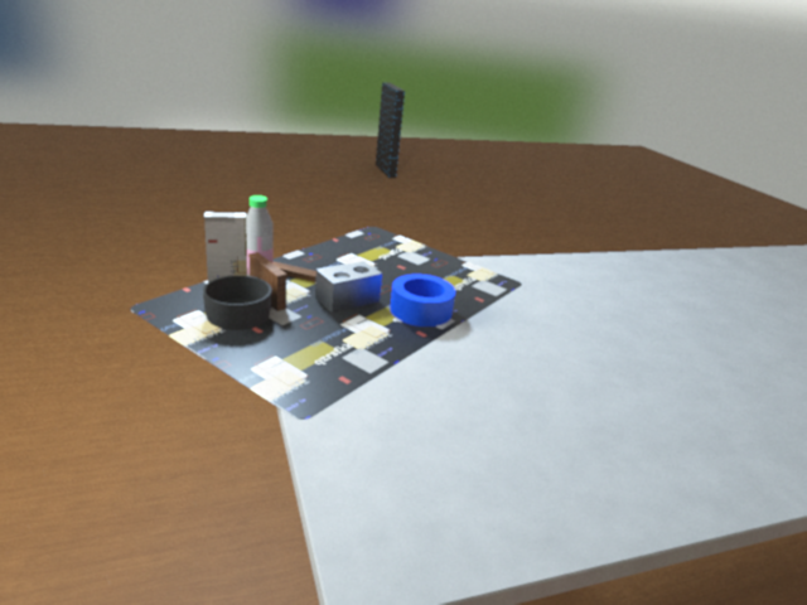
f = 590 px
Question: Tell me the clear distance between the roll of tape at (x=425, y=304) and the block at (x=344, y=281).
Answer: Approximately 2.4 centimetres

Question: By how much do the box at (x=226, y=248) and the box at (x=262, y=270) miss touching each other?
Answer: Approximately 1.1 centimetres

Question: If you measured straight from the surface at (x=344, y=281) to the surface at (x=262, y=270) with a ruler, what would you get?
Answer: Approximately 14.5 centimetres

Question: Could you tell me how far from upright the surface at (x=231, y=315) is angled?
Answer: Approximately 3 deg

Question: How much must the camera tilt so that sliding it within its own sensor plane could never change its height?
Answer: Approximately 63 deg

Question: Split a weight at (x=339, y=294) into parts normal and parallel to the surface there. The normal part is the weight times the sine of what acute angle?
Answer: Approximately 0 deg

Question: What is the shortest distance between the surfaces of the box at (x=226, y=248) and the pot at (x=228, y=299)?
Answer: Approximately 0.7 centimetres

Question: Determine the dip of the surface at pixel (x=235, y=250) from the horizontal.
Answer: Approximately 90 deg

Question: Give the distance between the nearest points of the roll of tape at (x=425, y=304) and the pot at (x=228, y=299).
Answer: Approximately 21.2 centimetres

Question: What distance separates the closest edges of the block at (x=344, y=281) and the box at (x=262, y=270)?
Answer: Approximately 6.6 centimetres

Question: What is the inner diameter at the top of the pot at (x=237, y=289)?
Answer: Approximately 10.3 centimetres

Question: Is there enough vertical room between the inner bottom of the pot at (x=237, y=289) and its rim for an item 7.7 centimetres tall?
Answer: No

